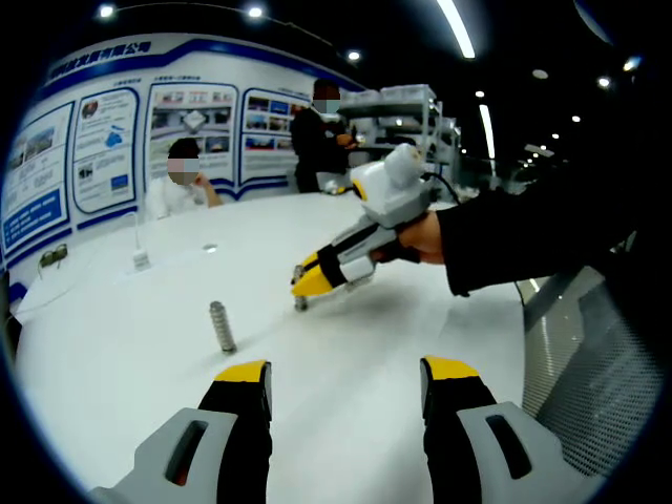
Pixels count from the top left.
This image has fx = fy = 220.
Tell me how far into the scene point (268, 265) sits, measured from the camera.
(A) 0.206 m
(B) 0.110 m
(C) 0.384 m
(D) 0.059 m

C

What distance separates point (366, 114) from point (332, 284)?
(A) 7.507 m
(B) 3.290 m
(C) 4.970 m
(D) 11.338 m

B

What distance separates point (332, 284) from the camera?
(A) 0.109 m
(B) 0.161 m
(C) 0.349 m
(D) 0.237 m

D

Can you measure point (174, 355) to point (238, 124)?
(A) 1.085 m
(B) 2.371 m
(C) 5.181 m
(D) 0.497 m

B

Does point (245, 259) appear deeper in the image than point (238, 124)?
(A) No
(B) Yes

A

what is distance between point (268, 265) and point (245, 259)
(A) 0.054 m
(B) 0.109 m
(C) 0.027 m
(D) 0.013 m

A

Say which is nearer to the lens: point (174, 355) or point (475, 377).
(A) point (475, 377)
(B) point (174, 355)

A

